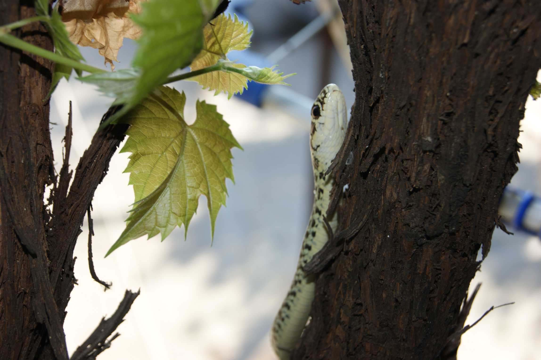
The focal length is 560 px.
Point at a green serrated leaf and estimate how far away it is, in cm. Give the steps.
Location: (174, 164)
Edges: (162, 239), (183, 93)
Size in pixels = √((183 − 162)² + (239 − 93)²) = 148 px
Actual size ≈ 5.0 cm
Depth = focal length × actual size / size in pixels = 560 × 5.0 / 148 = 18.9 cm
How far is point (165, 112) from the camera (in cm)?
18.7
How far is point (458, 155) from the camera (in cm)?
17.1
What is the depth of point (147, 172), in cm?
18.6
